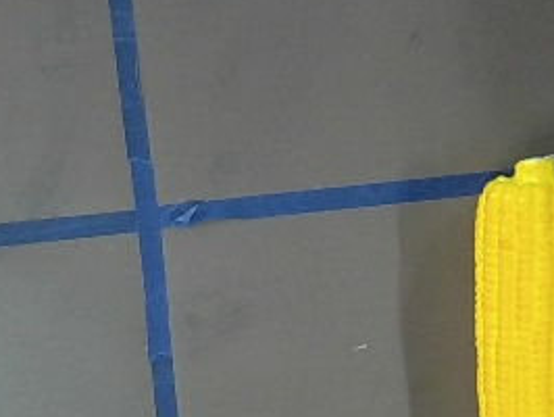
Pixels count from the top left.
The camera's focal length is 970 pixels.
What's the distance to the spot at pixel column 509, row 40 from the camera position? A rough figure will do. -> About 44 cm.
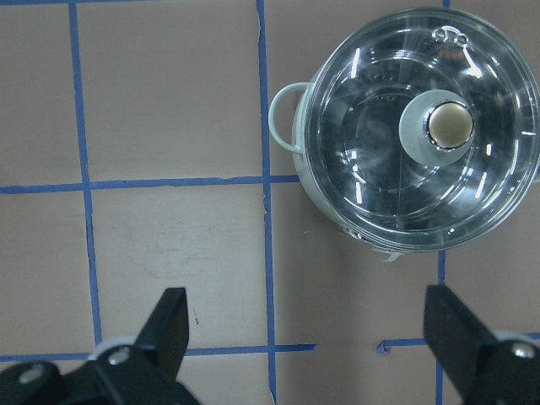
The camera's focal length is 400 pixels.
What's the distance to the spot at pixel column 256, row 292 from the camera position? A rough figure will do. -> About 54 cm.
